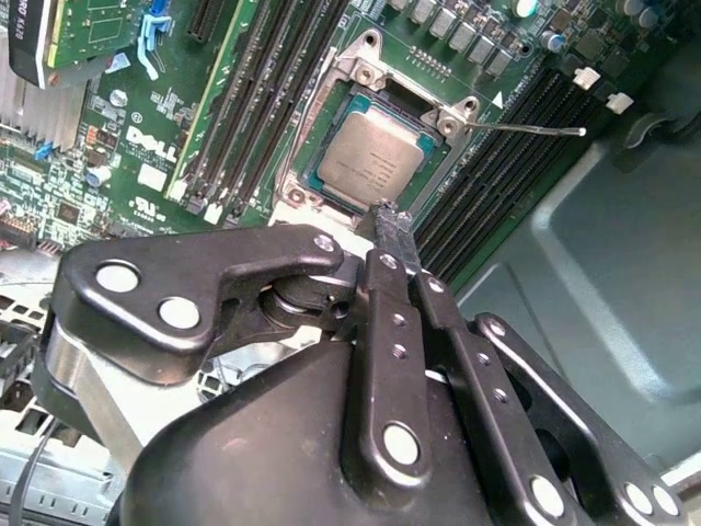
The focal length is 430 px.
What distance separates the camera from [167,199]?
0.238 m

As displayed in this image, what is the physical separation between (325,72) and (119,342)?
167 millimetres

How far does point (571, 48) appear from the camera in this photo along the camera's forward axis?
19.0 cm

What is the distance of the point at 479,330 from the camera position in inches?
4.61

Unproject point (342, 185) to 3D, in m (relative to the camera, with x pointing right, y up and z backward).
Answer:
(-0.004, 0.038, -0.221)

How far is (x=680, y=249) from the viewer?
0.507ft

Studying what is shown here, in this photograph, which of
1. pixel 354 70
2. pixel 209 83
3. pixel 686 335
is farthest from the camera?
pixel 354 70

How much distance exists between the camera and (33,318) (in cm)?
28.4

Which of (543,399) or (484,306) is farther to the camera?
(484,306)

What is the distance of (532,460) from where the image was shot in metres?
0.072

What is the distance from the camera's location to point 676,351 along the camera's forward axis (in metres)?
0.139

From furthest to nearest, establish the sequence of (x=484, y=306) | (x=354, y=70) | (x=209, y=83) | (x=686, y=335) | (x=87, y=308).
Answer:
(x=484, y=306)
(x=354, y=70)
(x=209, y=83)
(x=686, y=335)
(x=87, y=308)

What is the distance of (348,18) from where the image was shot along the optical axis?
18.7 centimetres

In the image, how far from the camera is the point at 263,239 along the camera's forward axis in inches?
4.00

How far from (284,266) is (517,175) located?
163 mm

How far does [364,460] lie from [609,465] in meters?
0.059

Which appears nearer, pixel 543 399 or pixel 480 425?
pixel 480 425

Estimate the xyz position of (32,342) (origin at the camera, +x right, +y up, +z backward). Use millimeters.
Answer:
(-170, -44, -230)

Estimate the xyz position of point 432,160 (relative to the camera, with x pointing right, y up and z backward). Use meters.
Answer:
(0.042, 0.051, -0.221)

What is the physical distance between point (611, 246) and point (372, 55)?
0.437ft

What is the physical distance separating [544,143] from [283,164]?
131mm

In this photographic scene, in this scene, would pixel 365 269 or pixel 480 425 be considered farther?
pixel 365 269

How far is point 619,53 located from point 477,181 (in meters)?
0.082
